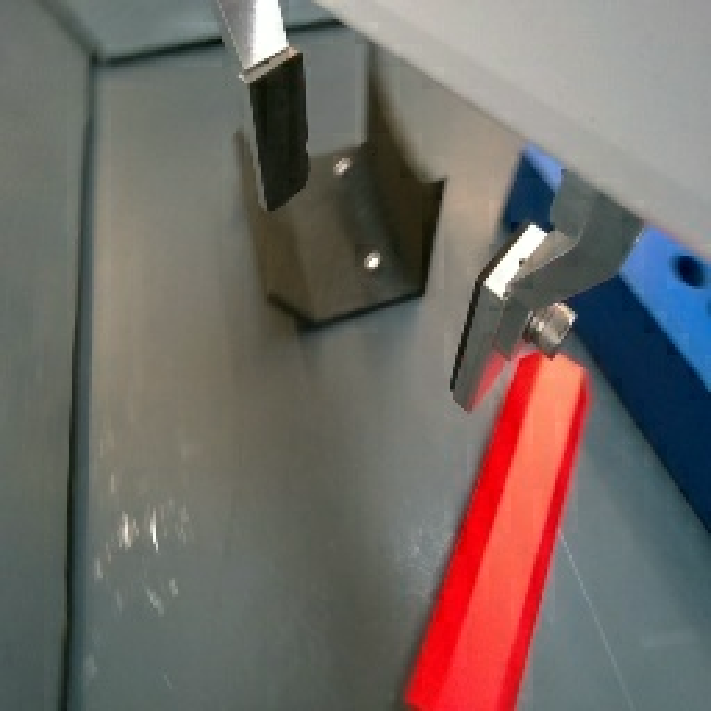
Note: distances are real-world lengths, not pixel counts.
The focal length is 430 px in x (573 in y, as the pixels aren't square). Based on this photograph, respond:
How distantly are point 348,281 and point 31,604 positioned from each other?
0.213 metres

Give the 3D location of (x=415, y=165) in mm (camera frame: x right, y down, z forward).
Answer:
(41, -85, 259)

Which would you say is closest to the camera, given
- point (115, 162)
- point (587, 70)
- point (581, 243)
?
point (587, 70)

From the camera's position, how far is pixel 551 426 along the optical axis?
217mm

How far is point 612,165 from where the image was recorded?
0.064 m

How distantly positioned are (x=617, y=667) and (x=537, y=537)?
0.067 meters

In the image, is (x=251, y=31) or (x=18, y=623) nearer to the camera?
(x=251, y=31)

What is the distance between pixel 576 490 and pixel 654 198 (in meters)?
0.210

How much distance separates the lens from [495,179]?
34.5 cm

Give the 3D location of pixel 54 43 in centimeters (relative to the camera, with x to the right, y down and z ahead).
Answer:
(-25.7, -20.6, 37.7)

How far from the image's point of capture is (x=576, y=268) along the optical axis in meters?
0.096

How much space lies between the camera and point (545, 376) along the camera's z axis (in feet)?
0.751

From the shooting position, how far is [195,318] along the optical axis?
28.7 centimetres

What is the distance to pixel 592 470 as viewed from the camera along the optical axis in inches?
9.64

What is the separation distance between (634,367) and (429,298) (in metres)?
0.125

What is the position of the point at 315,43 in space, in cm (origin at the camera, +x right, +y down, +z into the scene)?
(-3.2, -23.0, 42.3)

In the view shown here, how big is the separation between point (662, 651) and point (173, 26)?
507 millimetres

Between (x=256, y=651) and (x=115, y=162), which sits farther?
(x=115, y=162)

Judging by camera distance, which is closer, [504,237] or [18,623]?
[18,623]

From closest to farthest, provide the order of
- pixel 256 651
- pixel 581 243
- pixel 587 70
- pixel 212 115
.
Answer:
pixel 587 70
pixel 581 243
pixel 256 651
pixel 212 115

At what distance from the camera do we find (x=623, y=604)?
0.216m

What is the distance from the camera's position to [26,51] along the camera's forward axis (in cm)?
34.7

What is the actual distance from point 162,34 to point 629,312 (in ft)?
1.402
